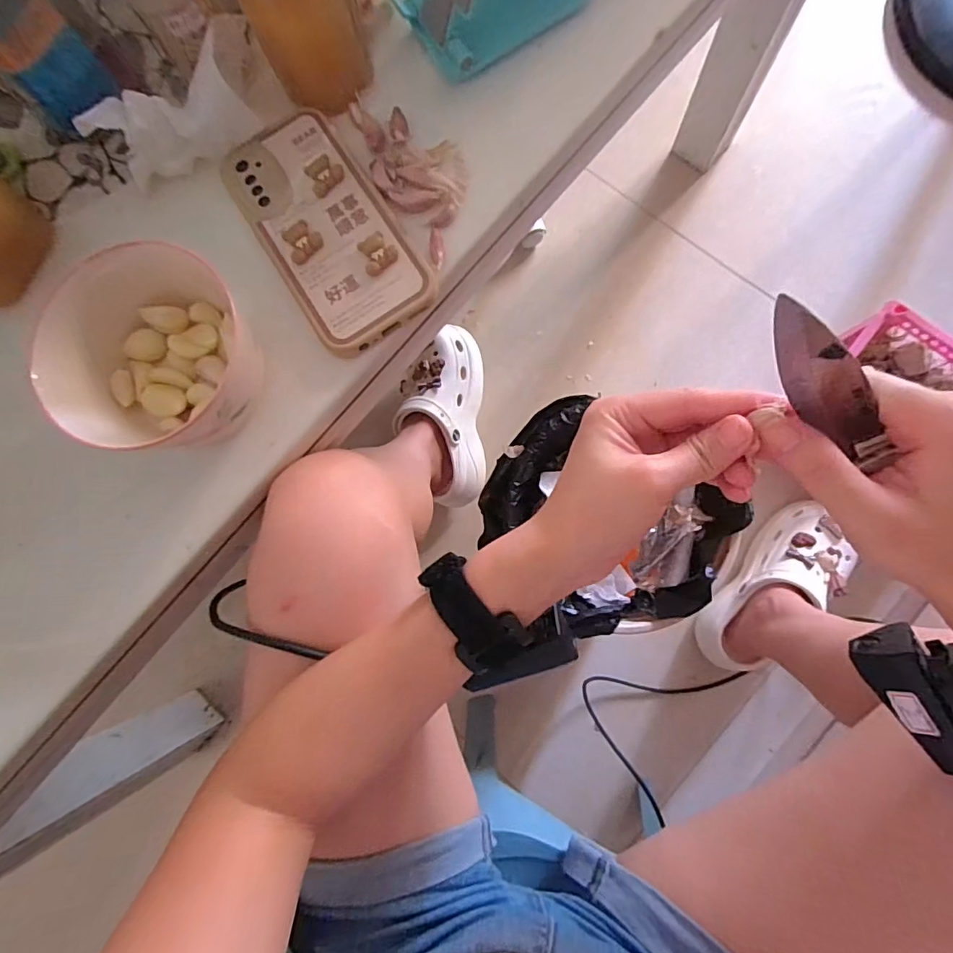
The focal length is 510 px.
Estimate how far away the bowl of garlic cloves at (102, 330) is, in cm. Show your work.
Opposite edges: (29, 362), (263, 362)
Physical span across the view ≈ 13.4 cm
Span in pixels = 263 − 29 = 234 px
Depth = focal length × physical span ÷ span in pixels = 510 × 13.4 ÷ 234 = 29.2 cm
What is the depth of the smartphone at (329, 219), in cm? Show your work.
Opposite edges: (262, 130), (390, 331)
Physical span across the view ≈ 14.9 cm
Span in pixels = √((390 − 262)² + (331 − 130)²) = 238 px
Depth = focal length × physical span ÷ span in pixels = 510 × 14.9 ÷ 238 = 31.9 cm
